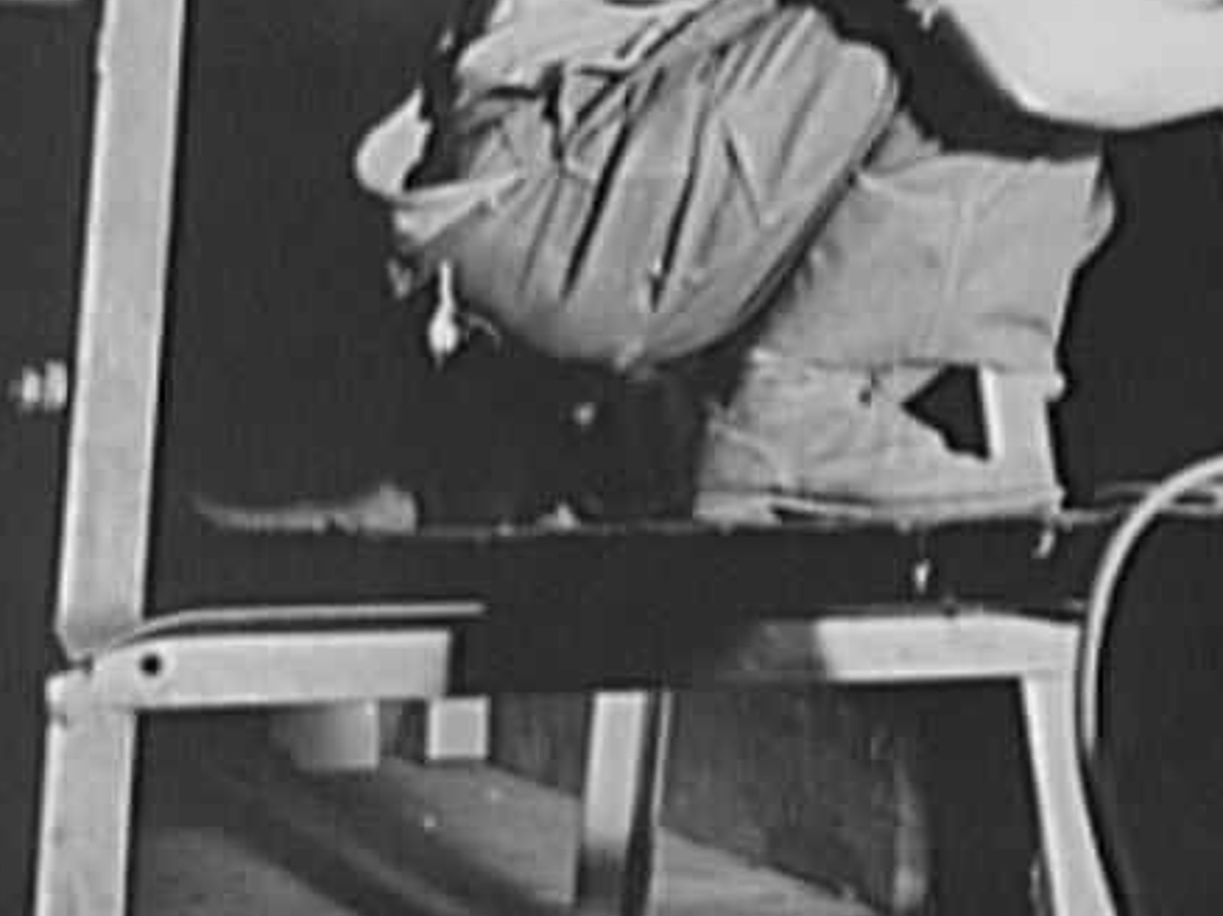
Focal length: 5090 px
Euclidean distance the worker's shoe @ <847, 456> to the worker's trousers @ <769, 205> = 0.24 m.
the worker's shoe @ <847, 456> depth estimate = 4.46 m.
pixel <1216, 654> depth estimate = 5.01 m.
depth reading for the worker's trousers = 4.41 m.
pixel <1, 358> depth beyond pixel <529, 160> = 1.59 m.
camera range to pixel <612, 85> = 4.46 m.
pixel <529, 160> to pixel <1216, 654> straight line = 0.96 m.
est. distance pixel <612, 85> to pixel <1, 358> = 1.88 m.
